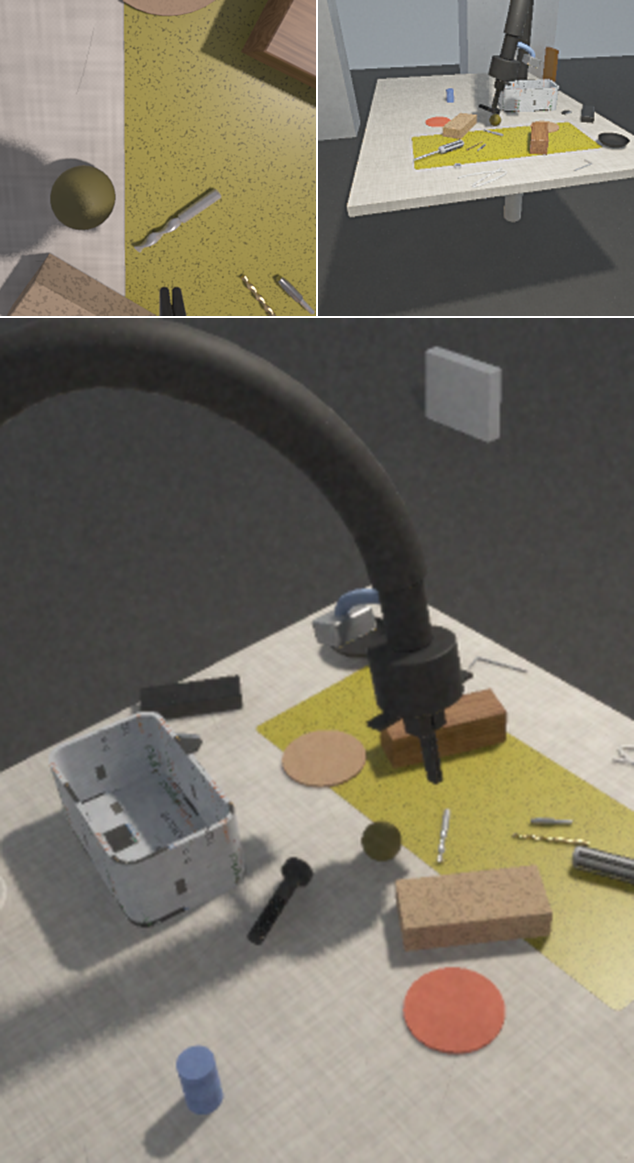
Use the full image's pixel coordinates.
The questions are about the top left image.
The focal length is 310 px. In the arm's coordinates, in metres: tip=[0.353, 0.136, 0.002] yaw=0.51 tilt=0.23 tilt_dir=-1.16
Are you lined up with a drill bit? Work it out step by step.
Drill bit: at (181, 218)
Where the gripper would land: (165, 215)
Gap right in the image: about 0.011 m
Gap up in the image: about 0.002 m
Image right, in the arm's axes = (cos(yaw), sin(yaw)) = (cos(0.51), sin(0.51)) = (0.873, 0.488)
Image up, in the arm's axes = (-sin(yaw), cos(yaw)) = (-0.488, 0.873)
Move = gap right * image right + gap up * image up = 0.011 * (0.873, 0.488) + 0.002 * (-0.488, 0.873) = (0.009, 0.007) m
Goal = tip + move = (0.353, 0.136) + (0.009, 0.007) = (0.362, 0.143) m
Distance to move = sqrt(0.009^2 + 0.007^2) = 0.011 m
Lined up (within 0.02 m)? 0.011 < 0.02, so yes
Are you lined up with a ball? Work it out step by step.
Ball: at (82, 197)
Where the gripper would land: (165, 215)
Gap right in the image: about -0.047 m
Gap up in the image: about 0.031 m
Image right, in the arm's axes = (cos(yaw), sin(yaw)) = (cos(0.51), sin(0.51)) = (0.873, 0.488)
Image up, in the arm's axes = (-sin(yaw), cos(yaw)) = (-0.488, 0.873)
Move = gap right * image right + gap up * image up = -0.047 * (0.873, 0.488) + 0.031 * (-0.488, 0.873) = (-0.056, 0.004) m
Goal = tip + move = (0.353, 0.136) + (-0.056, 0.004) = (0.297, 0.140) m
Distance to move = sqrt((-0.056)^2 + 0.004^2) = 0.056 m
Lined up (within 0.02 m)? 0.056 >= 0.02, so no
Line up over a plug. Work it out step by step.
Plug: at (293, 293)
Where the gripper would land: (165, 215)
Gap right in the image: about 0.094 m
Gap up in the image: about -0.058 m
Image right, in the arm's axes = (cos(yaw), sin(yaw)) = (cos(0.51), sin(0.51)) = (0.873, 0.488)
Image up, in the arm's axes = (-sin(yaw), cos(yaw)) = (-0.488, 0.873)
Move = gap right * image right + gap up * image up = 0.094 * (0.873, 0.488) + (-0.058) * (-0.488, 0.873) = (0.110, -0.005) m
Goal = tip + move = (0.353, 0.136) + (0.110, -0.005) = (0.463, 0.131) m
Distance to move = sqrt(0.110^2 + (-0.005)^2) = 0.110 m
Lined up before moving (within 0.02 m)? 0.110 >= 0.02, so no
